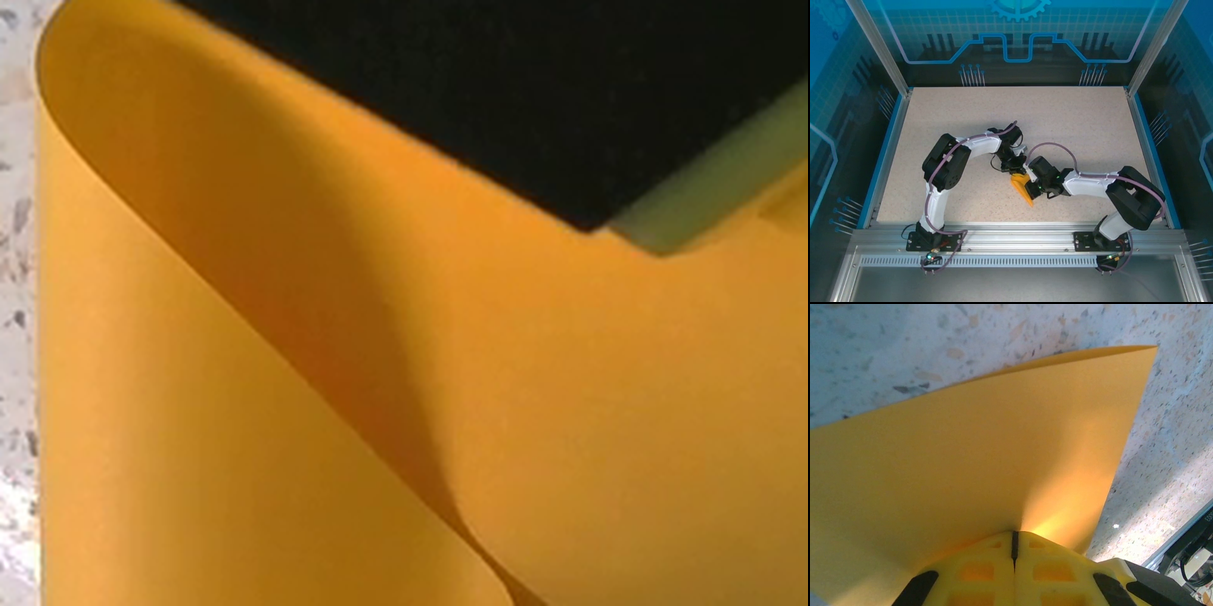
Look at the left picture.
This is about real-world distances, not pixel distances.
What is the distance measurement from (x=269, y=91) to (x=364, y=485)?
34 mm

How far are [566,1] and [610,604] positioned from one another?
2.30 inches

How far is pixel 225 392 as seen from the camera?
0.101 metres

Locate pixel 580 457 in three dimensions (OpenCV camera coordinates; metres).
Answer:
(0.014, 0.012, 0.094)

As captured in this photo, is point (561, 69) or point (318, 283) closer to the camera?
point (561, 69)

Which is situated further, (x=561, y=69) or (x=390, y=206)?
(x=390, y=206)

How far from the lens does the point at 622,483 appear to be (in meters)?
0.093

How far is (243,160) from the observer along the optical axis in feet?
0.345

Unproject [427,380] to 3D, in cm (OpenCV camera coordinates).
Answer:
(0.2, 0.6, 9.9)

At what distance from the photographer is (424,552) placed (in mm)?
97

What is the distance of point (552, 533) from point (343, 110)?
1.53 inches

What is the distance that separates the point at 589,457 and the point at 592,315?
0.037 ft

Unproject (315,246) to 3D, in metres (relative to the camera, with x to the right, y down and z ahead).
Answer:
(-0.007, -0.005, 0.103)

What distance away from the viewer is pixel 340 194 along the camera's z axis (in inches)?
4.04

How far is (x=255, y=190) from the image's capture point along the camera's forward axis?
10.5 centimetres

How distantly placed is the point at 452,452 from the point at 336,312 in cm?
1.5

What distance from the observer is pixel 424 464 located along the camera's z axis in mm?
98

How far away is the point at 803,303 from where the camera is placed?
9.0 centimetres

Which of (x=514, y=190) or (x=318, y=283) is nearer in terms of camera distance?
(x=514, y=190)

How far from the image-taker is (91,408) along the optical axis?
0.339 feet

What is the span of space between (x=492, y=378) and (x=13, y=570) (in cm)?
4.8
